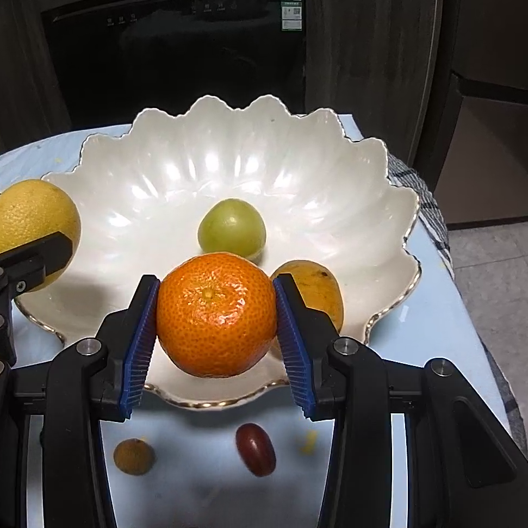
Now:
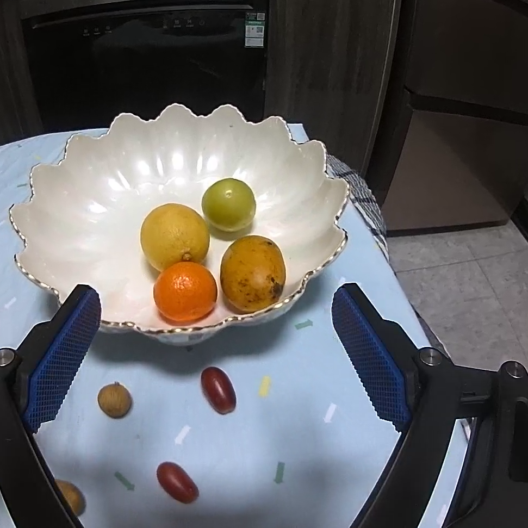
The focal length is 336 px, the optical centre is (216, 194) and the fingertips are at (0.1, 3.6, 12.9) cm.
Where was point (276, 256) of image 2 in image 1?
[332, 292]
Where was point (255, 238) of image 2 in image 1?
[306, 265]
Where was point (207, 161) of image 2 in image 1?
[246, 162]
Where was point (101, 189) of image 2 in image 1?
[124, 198]
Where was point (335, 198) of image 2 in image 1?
[401, 212]
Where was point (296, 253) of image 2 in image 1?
[353, 280]
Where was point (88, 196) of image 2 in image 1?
[109, 206]
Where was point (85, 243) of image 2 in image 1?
[104, 263]
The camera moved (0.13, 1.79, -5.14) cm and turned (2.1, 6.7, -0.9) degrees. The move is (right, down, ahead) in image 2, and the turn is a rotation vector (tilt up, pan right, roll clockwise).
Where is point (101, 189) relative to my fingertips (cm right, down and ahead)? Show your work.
In image 1: (124, 198)
Lens distortion: too large to triangulate
Depth ≈ 34.4 cm
Right of the camera ≈ -12.3 cm
Down from the camera ≈ -0.5 cm
From the fingertips = (right, down, depth) - fingertips = (-12.3, -0.5, 34.4) - (0.1, 3.6, 12.9) = (-12.4, -4.1, 21.5) cm
Between the fingers? no
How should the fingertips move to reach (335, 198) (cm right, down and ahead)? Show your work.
In image 1: (401, 212)
Lens distortion: significant, but it mostly cancels in the depth
Without the rotation = (401, 212) rotated by (-2.1, -6.7, 0.9) degrees = (353, 226)
Disparity in y = 226 - 198 = 28 px
Pixels from centre = 226 - 194 = 32 px
Depth = (focal length · move down - pixels from centre · move ahead) / disparity = (336 · 1.79 - 32 · (-5.14)) / 28 = (601.44 - (-164.48)) / 28 = 765.92 / 28 = 27.4 cm
Right of the camera ≈ 10.2 cm
Down from the camera ≈ 0.3 cm
From the fingertips = (right, down, depth) - fingertips = (10.2, 0.3, 27.4) - (0.1, 3.6, 12.9) = (10.1, -3.3, 14.5) cm
Between the fingers? no
